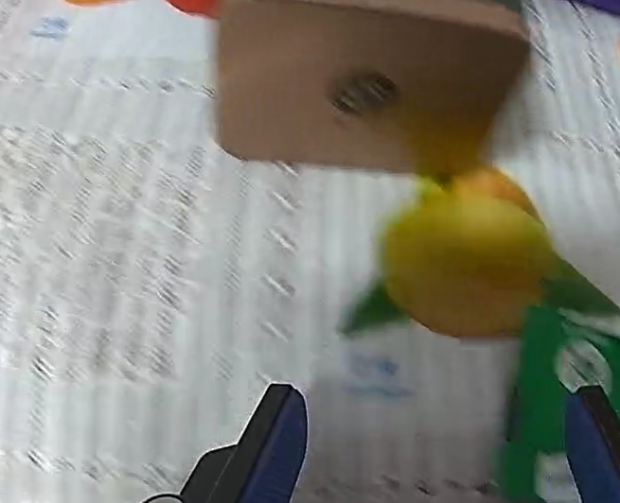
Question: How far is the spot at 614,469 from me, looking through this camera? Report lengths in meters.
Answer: The spot at 614,469 sits about 0.079 m away.

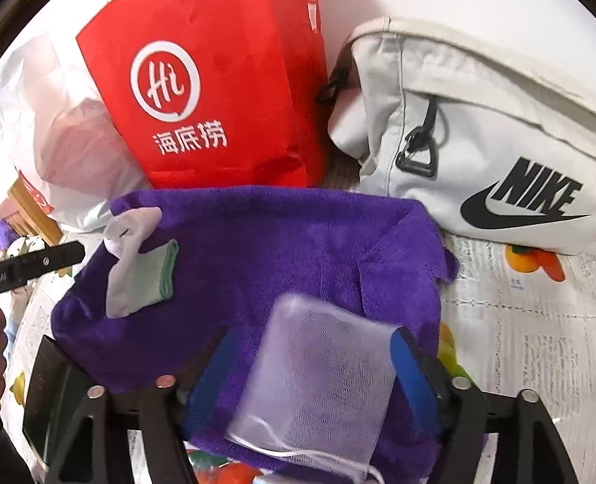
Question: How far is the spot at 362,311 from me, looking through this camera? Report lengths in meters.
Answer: The spot at 362,311 sits about 0.176 m away.

